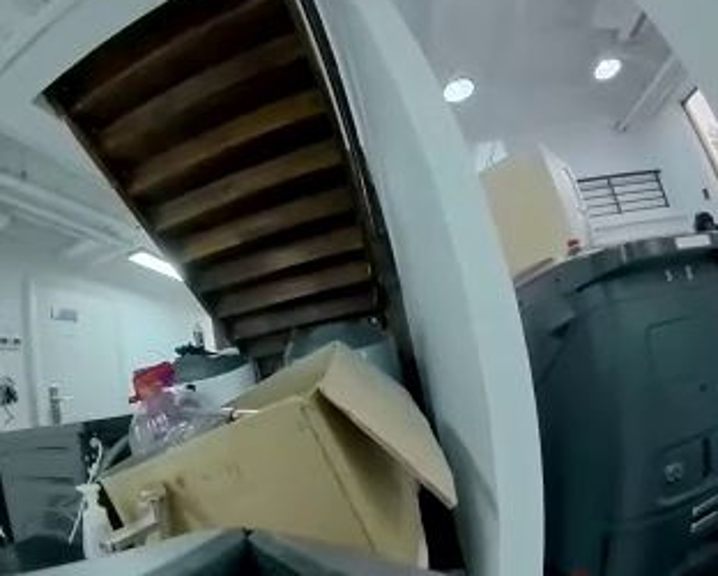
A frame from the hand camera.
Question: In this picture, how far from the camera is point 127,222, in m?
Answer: 2.47 m

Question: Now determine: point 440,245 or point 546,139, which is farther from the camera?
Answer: point 546,139

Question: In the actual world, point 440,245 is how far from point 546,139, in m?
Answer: 6.11 m

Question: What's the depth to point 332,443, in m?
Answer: 0.44 m

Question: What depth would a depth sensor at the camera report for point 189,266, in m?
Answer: 2.20 m

